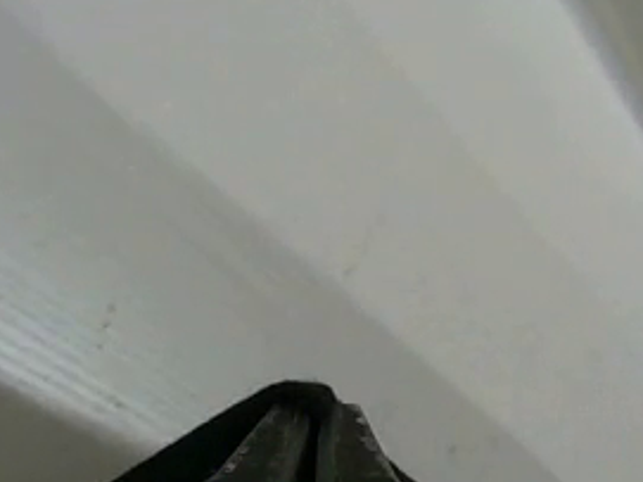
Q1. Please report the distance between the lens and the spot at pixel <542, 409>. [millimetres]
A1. 405mm.

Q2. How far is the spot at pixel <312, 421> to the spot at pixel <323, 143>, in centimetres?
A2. 20.2cm.

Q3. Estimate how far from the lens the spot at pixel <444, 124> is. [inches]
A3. 14.4in.

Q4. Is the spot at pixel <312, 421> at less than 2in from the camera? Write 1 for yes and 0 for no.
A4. 0

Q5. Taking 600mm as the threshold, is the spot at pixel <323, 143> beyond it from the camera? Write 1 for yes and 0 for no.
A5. 0

